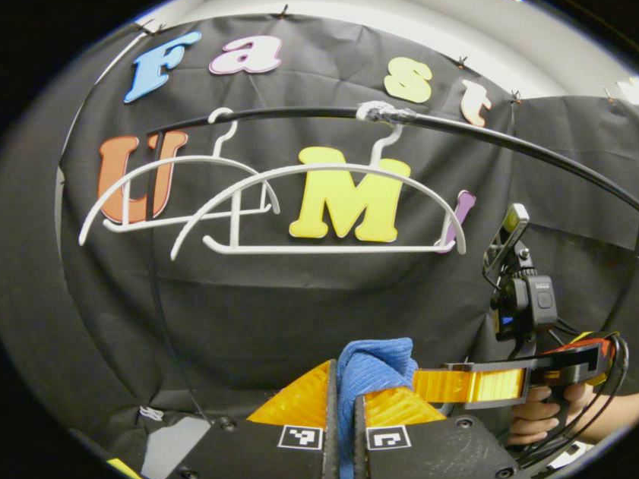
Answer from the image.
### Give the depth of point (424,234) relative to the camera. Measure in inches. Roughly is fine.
The camera is 28 in from point (424,234).

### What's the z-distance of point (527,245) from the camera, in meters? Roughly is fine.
That's 0.64 m.

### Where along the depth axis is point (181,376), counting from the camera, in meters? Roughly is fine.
Maybe 0.49 m.

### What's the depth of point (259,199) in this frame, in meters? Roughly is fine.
I'd say 0.60 m.

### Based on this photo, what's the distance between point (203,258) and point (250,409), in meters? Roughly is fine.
roughly 0.80 m

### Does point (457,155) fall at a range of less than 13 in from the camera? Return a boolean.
false

